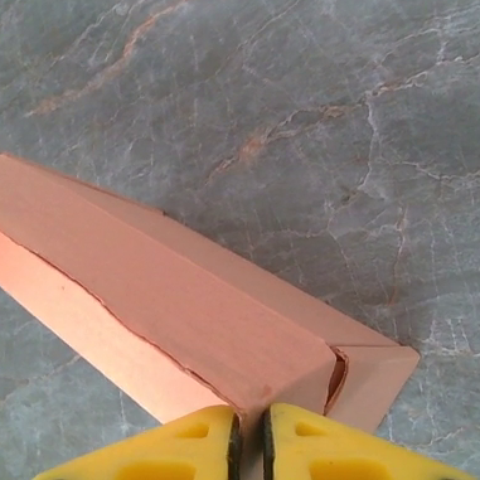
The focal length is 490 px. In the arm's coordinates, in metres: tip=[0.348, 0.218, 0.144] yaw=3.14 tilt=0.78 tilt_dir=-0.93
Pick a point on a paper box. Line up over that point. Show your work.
Paper box: pixel (185, 324)
Spot straight below the gripper: (252, 426)
Gap right in the picture ≈ -0.017 m
Gap up in the picture ≈ 0.019 m
Picture right, in the arm's axes = (cos(yaw), sin(yaw)) = (cos(3.14), sin(3.14)) = (-1.000, 0.002)
Picture up, in the arm's axes = (-sin(yaw), cos(yaw)) = (-0.002, -1.000)
Move = gap right · picture right + gap up · picture up = -0.017 · (-1.000, 0.002) + 0.019 · (-0.002, -1.000) = (0.017, -0.019) m
New position = tip + move = (0.348, 0.218) + (0.017, -0.019) = (0.365, 0.199) m
Length of the move = √(0.017² + (-0.019)²) = 0.025 m
Lined up to begin with (within 0.02 m)? 0.025 ≥ 0.02, so no
